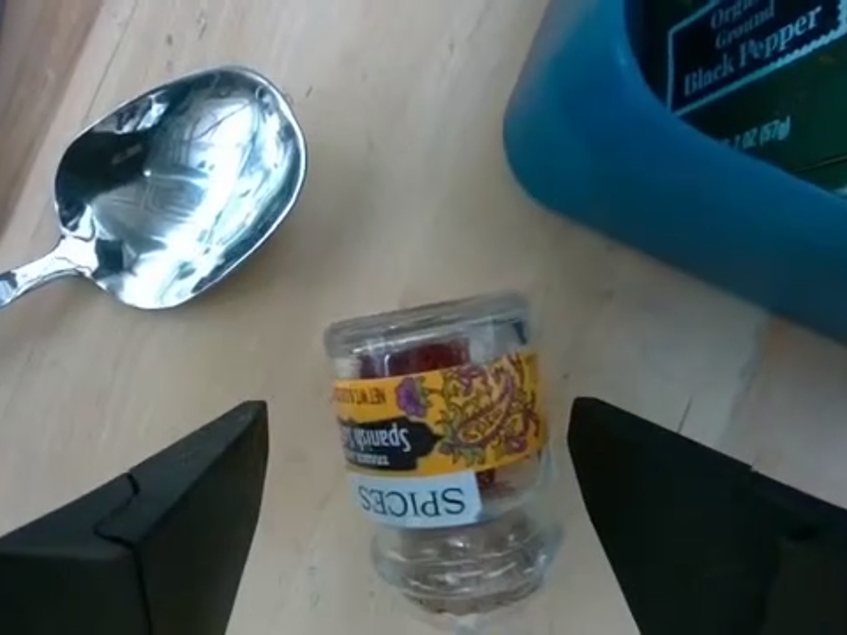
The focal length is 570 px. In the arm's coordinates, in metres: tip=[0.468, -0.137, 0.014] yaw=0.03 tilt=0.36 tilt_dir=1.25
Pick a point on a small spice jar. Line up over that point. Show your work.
Small spice jar: at (436, 394)
Where the gripper would land: (421, 422)
Offset right in the picture ≈ 0.000 m
Offset up in the picture ≈ 0.007 m
Picture right, in the arm's axes = (cos(yaw), sin(yaw)) = (cos(0.03), sin(0.03)) = (1.000, 0.030)
Picture up, in the arm's axes = (-sin(yaw), cos(yaw)) = (-0.030, 1.000)
Move = offset right · picture right + offset up · picture up = 0.000 · (1.000, 0.030) + 0.007 · (-0.030, 1.000) = (0.000, 0.007) m
Target = tip + move = (0.468, -0.137) + (0.000, 0.007) = (0.468, -0.130) m
Length of the move = √(0.000² + 0.007²) = 0.007 m
Lined up already (within 0.02 m)? 0.007 < 0.02, so yes
